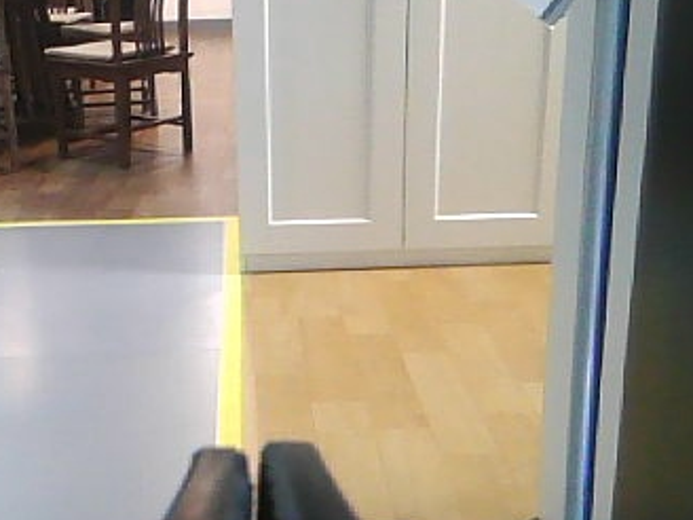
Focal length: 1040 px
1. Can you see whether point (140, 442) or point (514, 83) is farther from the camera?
point (514, 83)
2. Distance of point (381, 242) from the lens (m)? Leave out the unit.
2.99
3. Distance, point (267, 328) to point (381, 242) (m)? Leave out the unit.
0.53
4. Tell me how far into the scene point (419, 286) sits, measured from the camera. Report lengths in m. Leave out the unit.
2.86
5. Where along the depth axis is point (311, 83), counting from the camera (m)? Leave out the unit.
2.83
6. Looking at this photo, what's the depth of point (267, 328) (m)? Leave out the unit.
2.62
